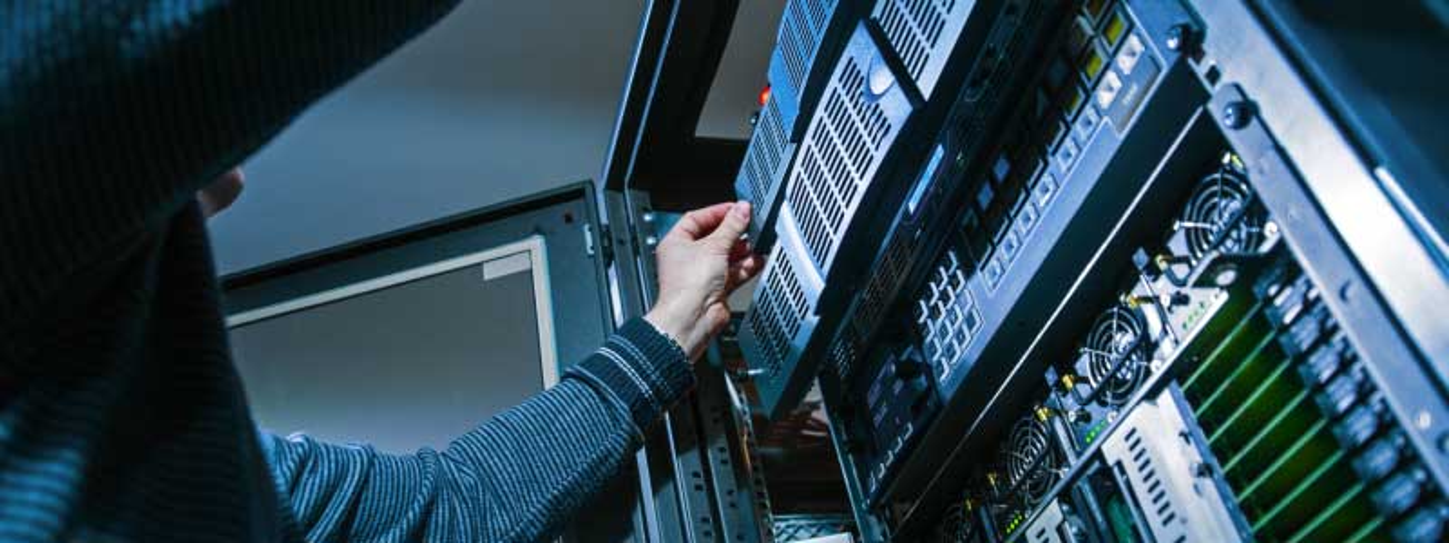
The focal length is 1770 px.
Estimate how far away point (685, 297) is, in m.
1.756
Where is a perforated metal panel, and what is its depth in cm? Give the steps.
Pixel: (844, 149)
Endpoints: (810, 261), (872, 40)
Apparent span = √((872 − 810)² + (261 − 40)²) = 230 px
Actual span ≈ 19.5 cm
Distance from the camera = focal length × actual span ÷ apparent span = 1770 × 19.5 ÷ 230 = 150.1 cm
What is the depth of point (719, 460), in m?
1.737
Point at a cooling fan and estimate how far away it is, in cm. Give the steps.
Pixel: (1116, 355)
Endpoints: (1109, 404), (1122, 306)
Apparent span = √((1122 − 1109)² + (404 − 306)²) = 99 px
Actual span ≈ 7.4 cm
Distance from the camera = focal length × actual span ÷ apparent span = 1770 × 7.4 ÷ 99 = 132.3 cm
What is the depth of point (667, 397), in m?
1.707
